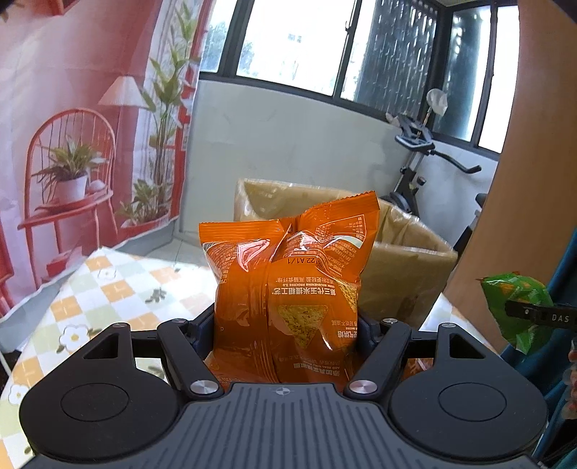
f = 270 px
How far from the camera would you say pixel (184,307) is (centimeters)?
roughly 40.9 centimeters

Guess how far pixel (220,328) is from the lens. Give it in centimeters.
roughly 11.2 centimeters

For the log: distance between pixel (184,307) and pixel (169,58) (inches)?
roughly 44.1 inches

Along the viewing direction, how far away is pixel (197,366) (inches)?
roughly 2.7 inches

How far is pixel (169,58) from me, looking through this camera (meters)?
roughly 0.912 meters

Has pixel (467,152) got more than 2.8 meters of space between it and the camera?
no

